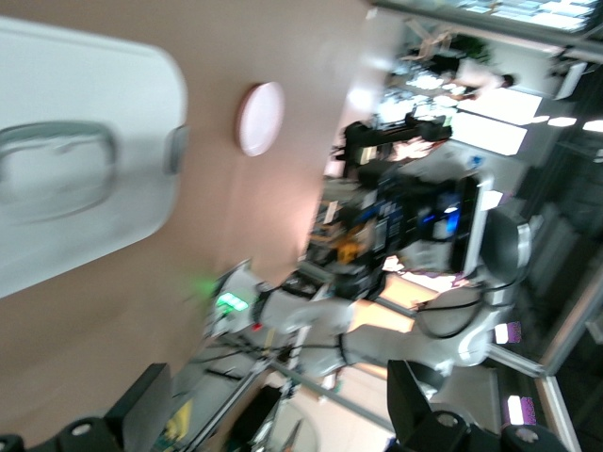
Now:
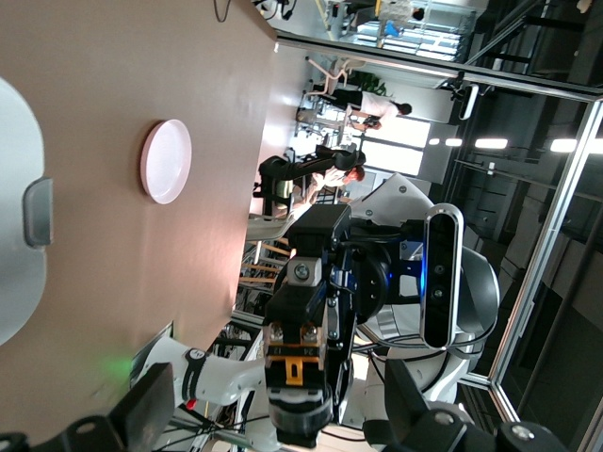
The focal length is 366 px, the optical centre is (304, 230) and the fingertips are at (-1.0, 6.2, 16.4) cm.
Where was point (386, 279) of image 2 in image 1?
[422, 221]
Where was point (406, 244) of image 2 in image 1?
[443, 199]
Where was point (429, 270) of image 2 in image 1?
[458, 219]
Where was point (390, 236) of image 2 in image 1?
[428, 189]
